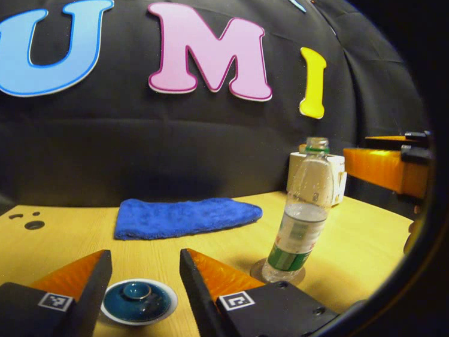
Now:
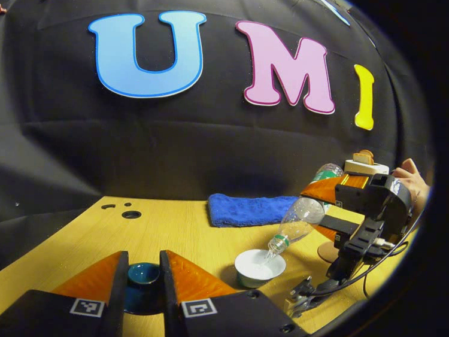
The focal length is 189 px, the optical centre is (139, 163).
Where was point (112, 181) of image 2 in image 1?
[22, 188]
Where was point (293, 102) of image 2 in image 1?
[214, 88]
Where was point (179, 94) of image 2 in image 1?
[72, 88]
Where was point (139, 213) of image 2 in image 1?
[43, 224]
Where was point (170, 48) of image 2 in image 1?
[66, 40]
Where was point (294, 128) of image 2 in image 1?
[217, 118]
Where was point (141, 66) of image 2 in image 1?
[33, 61]
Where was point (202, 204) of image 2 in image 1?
[114, 212]
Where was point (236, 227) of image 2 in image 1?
[144, 239]
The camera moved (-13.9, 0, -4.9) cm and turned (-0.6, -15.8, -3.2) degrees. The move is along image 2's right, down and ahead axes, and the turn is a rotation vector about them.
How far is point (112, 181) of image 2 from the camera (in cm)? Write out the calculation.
Match in image 1: (22, 188)
Lens distortion: too large to triangulate
Depth by eye ≈ 62.8 cm
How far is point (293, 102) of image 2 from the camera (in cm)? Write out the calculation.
Match in image 1: (214, 88)
Lens distortion: too large to triangulate
Depth by eye ≈ 38.2 cm
